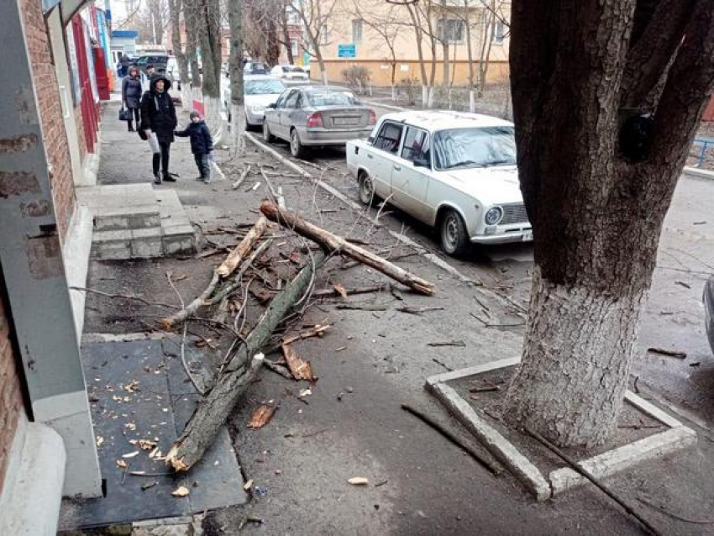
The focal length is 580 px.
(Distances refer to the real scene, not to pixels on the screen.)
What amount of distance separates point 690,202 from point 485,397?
9086mm

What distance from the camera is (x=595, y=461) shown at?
12.2 ft

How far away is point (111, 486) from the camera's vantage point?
3.37 meters

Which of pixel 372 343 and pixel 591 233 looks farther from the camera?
pixel 372 343

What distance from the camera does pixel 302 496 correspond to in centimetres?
347

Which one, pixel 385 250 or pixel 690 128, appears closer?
pixel 690 128

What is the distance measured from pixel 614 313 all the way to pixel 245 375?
256cm

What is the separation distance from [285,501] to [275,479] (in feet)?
0.68

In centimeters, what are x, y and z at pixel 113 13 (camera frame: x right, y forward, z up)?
(-2071, 4966, 2164)

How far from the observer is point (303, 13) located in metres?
32.4

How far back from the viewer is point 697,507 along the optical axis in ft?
11.4

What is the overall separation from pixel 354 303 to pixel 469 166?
3.20 metres

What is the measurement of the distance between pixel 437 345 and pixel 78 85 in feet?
28.3

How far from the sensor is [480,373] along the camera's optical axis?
4750 millimetres

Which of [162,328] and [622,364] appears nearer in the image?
[622,364]

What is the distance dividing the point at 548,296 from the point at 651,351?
2.59 metres

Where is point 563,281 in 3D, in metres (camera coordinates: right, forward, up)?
(1.27, 3.60, -0.09)

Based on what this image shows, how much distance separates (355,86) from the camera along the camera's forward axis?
3719cm

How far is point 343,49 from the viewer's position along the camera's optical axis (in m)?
38.7

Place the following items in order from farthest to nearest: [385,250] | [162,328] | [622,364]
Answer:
[385,250]
[162,328]
[622,364]

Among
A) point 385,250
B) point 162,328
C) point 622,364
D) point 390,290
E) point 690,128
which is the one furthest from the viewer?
point 385,250

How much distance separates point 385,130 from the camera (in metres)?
9.99

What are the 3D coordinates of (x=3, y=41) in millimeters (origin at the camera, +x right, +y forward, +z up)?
(-1504, 2482, 964)
